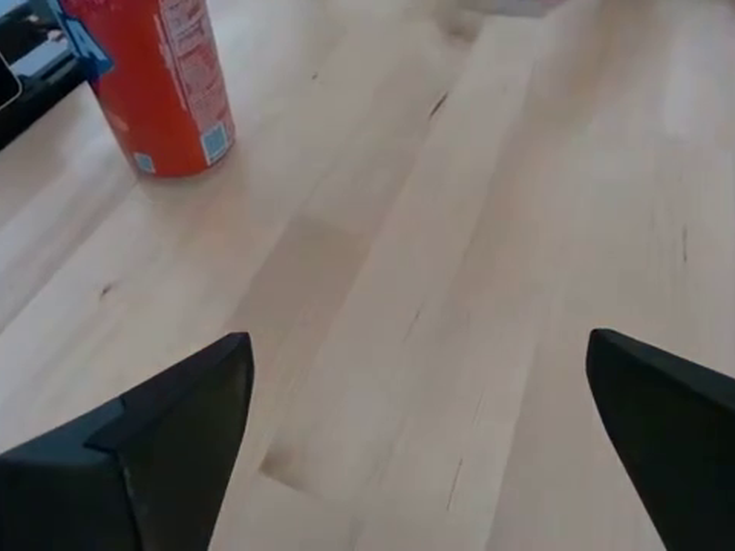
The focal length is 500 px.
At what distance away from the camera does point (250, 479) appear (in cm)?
19.9

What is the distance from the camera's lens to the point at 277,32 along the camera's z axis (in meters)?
0.368

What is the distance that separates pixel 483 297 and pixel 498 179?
0.084 metres

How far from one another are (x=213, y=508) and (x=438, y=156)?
0.254 meters

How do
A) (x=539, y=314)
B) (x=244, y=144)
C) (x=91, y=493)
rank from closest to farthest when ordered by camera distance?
(x=91, y=493), (x=539, y=314), (x=244, y=144)

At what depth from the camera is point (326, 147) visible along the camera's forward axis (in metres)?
0.303

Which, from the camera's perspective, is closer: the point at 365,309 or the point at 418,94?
the point at 365,309

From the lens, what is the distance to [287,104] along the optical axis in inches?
12.76

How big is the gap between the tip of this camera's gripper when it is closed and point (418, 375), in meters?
0.121

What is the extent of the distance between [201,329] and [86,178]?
0.413 feet

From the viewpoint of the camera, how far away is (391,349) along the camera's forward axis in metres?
0.232

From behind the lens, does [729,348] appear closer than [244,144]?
Yes

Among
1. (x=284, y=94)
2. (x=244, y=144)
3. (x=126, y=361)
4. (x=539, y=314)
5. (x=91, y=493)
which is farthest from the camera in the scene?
(x=284, y=94)

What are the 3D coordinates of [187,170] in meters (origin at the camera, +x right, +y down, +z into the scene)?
(-0.100, -0.058, 0.273)

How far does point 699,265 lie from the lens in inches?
10.46

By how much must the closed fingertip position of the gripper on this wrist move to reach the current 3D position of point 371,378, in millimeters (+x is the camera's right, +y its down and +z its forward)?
(-9, 28, 115)

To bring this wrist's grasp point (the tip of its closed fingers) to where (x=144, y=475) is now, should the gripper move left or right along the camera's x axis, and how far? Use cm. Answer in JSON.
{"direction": "left", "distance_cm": 4.0}

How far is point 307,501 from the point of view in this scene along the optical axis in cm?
19.6

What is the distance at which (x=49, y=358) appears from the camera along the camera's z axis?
0.223 metres

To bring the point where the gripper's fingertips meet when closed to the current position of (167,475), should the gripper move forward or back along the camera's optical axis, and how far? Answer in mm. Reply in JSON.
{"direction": "back", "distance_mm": 38}

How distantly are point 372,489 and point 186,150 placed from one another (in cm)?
19.3

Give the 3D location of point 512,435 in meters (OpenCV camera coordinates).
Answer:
(0.062, 0.069, 0.213)

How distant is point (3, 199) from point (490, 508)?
0.968 ft

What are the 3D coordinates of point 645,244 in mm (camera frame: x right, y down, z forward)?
(155, -17, 273)

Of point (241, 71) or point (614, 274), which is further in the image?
point (241, 71)

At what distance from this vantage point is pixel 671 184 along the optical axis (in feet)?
0.979

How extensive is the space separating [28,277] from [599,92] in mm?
370
